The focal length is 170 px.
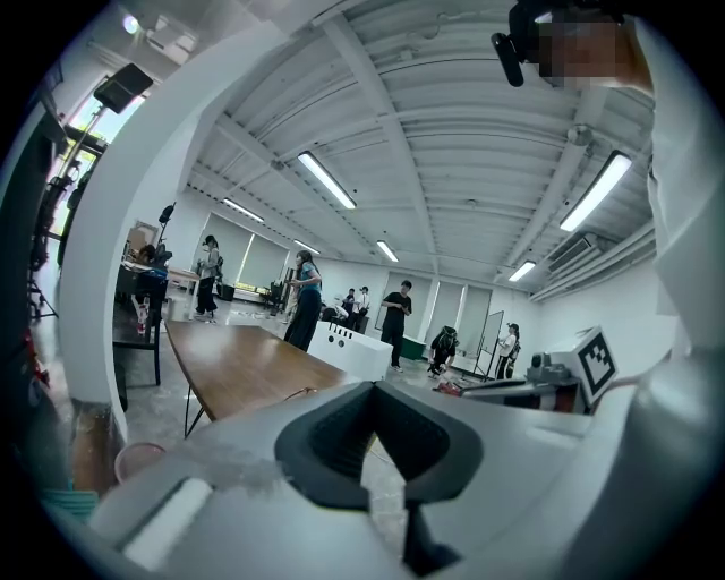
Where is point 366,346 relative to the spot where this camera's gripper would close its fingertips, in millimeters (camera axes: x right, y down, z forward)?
(-20, 665, 2185)

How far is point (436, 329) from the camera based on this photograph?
448.2 cm

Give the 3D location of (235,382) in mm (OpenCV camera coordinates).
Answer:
(-400, 268, 409)

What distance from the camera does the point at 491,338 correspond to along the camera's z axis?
9.923ft

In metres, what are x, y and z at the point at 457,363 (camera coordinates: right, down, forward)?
(2.418, 1.871, 4.141)

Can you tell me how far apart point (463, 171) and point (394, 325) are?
267.6cm

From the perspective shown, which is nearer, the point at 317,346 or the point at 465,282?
the point at 317,346

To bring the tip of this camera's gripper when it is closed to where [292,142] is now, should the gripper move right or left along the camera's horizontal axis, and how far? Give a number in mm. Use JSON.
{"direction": "left", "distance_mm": 998}

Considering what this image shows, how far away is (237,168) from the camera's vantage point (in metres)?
2.31

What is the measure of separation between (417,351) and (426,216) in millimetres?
3335

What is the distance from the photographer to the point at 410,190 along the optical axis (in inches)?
79.31

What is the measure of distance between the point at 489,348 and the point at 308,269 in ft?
11.79

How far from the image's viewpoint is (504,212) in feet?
6.37

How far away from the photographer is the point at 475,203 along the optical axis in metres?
2.03

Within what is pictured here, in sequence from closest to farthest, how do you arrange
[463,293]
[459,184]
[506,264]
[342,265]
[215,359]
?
[215,359] < [459,184] < [506,264] < [463,293] < [342,265]

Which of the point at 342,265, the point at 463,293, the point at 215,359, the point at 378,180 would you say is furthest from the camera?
the point at 342,265

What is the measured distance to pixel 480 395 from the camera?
5.77 inches

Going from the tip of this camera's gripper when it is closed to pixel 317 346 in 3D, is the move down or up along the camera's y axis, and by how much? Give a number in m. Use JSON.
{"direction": "down", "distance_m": 0.763}

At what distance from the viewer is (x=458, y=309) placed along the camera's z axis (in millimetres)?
4361

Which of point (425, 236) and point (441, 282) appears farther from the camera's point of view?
point (441, 282)

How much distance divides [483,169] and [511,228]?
52.03 inches

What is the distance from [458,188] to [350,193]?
1712 mm

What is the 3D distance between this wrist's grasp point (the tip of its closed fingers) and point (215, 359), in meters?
0.68

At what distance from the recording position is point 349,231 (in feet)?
12.71

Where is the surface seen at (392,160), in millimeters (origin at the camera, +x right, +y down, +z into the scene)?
(314, -1674, 1815)

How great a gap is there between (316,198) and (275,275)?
313.3 cm

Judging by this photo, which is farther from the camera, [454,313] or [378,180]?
[454,313]
